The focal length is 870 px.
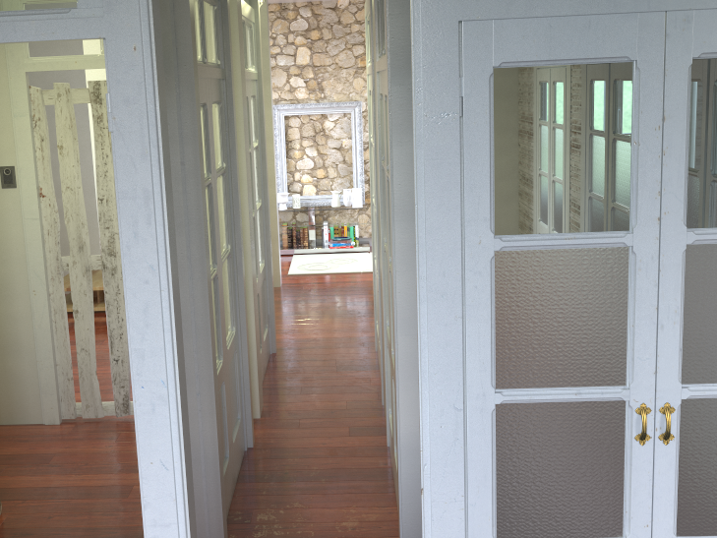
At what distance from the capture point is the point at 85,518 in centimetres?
422

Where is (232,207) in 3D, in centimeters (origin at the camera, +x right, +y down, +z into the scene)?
(-68, -34, 467)

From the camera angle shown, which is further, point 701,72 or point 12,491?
point 12,491

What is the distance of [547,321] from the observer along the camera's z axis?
241cm

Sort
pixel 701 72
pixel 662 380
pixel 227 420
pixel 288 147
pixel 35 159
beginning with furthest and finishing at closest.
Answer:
pixel 288 147 > pixel 35 159 > pixel 227 420 > pixel 662 380 > pixel 701 72

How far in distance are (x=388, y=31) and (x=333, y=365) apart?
3.44 metres

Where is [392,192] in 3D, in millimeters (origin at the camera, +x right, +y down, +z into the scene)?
(138, -312, 3541)

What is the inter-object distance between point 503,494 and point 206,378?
1.56m

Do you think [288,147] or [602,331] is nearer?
[602,331]

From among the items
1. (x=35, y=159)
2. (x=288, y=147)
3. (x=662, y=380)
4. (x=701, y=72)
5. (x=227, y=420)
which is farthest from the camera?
(x=288, y=147)

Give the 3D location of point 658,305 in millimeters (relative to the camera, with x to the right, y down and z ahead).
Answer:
(800, 96, 2393)

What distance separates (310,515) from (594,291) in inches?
90.9

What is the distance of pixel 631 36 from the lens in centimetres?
224

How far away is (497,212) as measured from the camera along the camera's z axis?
2346 mm

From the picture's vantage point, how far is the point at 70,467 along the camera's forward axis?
4788 millimetres

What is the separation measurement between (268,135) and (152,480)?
6427 mm

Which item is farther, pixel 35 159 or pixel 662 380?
pixel 35 159

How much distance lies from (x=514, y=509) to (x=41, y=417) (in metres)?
3.79

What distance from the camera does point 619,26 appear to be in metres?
2.23

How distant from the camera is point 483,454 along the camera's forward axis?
2.47 metres

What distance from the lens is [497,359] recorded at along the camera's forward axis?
243 cm

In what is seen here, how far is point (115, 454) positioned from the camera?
16.2 feet

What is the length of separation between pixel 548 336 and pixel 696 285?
0.41 meters
